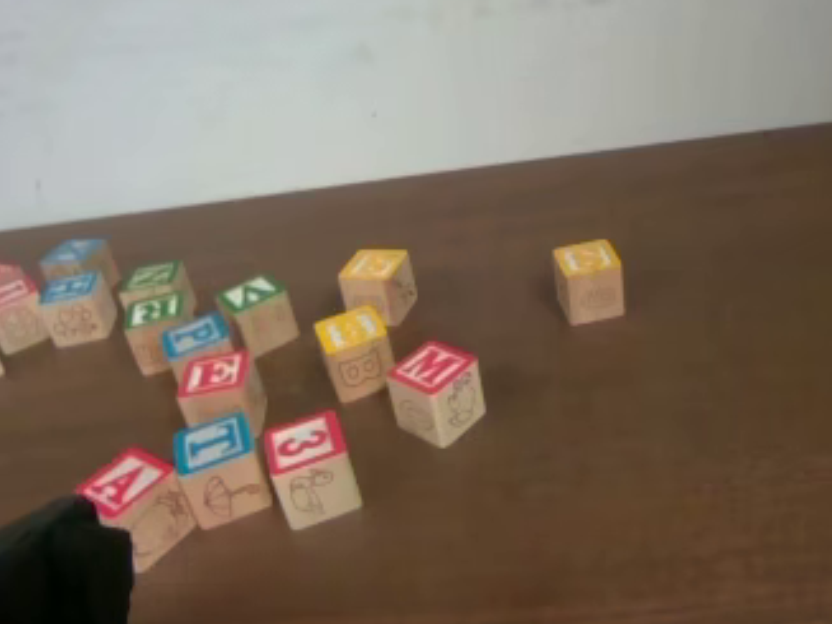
Looking at the picture, what's the actual width of the cube near <222, 477>?
Options: 9.1cm | 3.0cm | 1.8cm | 5.3cm
3.0cm
